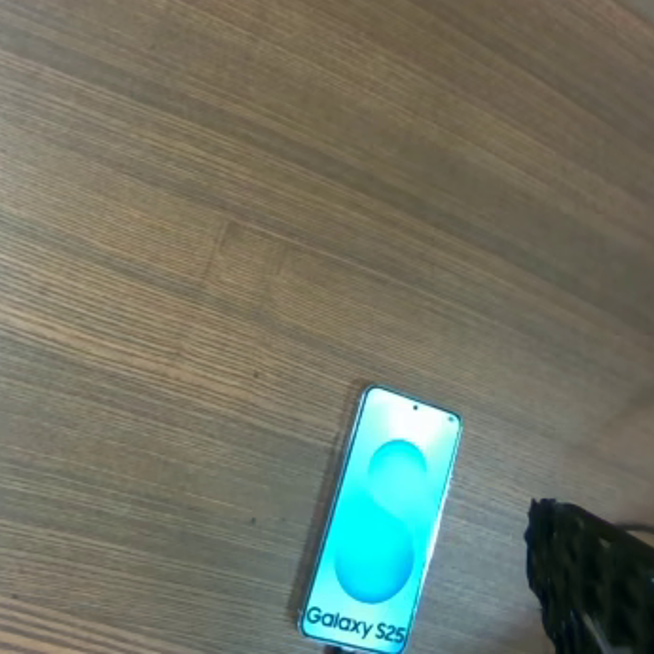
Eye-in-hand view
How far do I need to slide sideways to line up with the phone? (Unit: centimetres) 7.8 centimeters right
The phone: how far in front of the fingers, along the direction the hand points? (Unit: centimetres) 19.9 centimeters
